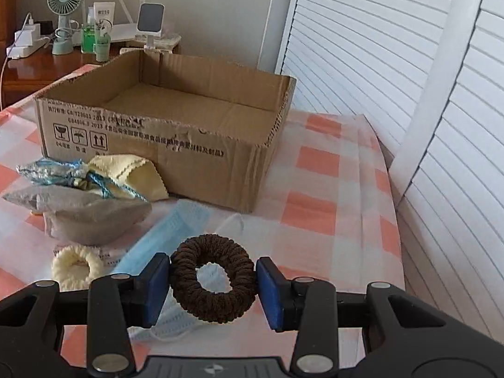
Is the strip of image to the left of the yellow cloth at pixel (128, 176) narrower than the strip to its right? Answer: Yes
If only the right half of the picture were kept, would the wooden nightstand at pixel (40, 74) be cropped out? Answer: Yes
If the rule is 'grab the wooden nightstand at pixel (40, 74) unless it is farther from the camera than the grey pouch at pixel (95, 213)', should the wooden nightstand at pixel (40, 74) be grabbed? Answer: No
